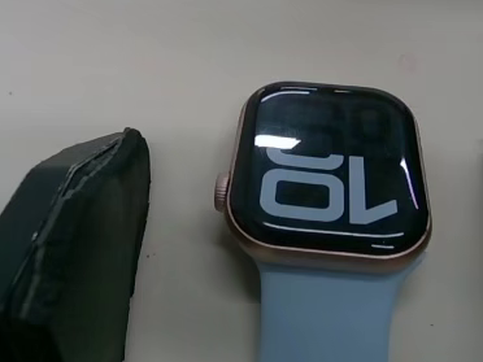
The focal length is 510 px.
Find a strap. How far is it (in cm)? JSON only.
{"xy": [325, 321], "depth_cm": 8.0}
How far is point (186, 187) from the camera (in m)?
0.101
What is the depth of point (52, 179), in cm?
7.1
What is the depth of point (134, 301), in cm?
8.9
